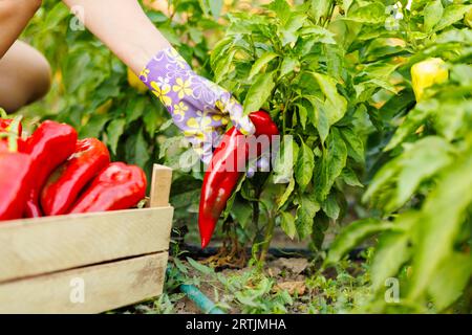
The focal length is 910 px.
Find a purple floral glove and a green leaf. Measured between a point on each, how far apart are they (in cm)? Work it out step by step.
Purple floral glove: pixel (193, 102), depth ≈ 117.7 cm
Green leaf: pixel (331, 162), depth ≈ 121.8 cm
Difference in the image plane ≈ 19.9 cm
Depth difference = 121.8 - 117.7 = 4.1 cm
Straight-line distance = sqrt(difference in the image plane^2 + depth difference^2) = sqrt(19.9^2 + 4.1^2) = 20.3 cm
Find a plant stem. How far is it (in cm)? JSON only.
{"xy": [267, 238], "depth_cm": 128.4}
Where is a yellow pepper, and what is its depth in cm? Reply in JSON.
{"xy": [428, 75], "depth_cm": 111.8}
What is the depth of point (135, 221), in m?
1.085
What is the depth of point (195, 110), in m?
1.192
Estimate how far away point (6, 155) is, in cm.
104.2
